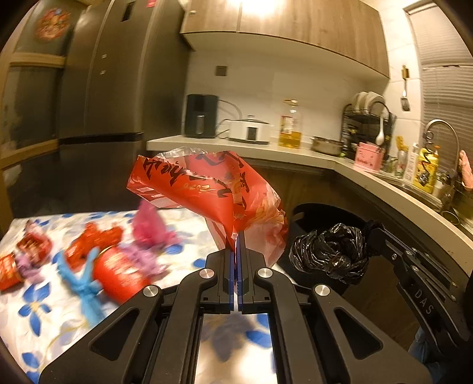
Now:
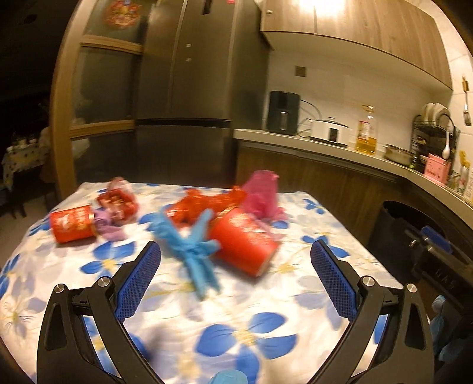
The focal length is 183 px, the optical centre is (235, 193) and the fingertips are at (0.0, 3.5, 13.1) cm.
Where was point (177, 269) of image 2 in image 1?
[79, 307]
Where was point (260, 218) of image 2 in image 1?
[149, 246]
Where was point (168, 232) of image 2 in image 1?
[65, 275]
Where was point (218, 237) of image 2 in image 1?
[99, 278]
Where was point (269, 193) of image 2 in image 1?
[154, 221]
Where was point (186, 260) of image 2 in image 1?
[81, 299]
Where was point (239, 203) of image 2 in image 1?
[120, 239]
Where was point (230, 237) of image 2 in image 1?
[106, 279]
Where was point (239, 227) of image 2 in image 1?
[112, 270]
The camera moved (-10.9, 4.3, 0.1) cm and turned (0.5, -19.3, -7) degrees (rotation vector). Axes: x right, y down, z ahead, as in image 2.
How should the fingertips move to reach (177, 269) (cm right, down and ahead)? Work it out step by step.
Match in image 1: (79, 307)
Lens distortion: too large to triangulate
Depth by eye ≈ 22.3 cm
Right of the camera ≈ -7.7 cm
Down from the camera ≈ 10.3 cm
From the fingertips = (right, down, depth) - fingertips = (-7.7, 10.3, 22.3) - (0.0, 3.5, 13.1) = (-7.7, 6.8, 9.2) cm
Would closing now pinch that exact spot? no
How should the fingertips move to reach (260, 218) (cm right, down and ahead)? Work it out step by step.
Match in image 1: (149, 246)
Lens distortion: too large to triangulate
Depth by eye ≈ 35.1 cm
Right of the camera = (x - centre x) × depth / focal length = (260 - 235) × 35.1 / 183 = 4.8 cm
Down from the camera = (y - centre y) × depth / focal length = (218 - 193) × 35.1 / 183 = 4.8 cm
From the fingertips = (right, down, depth) - fingertips = (4.8, 4.8, 35.1) - (0.0, 3.5, 13.1) = (4.8, 1.3, 22.0) cm
Would closing now pinch that exact spot? no
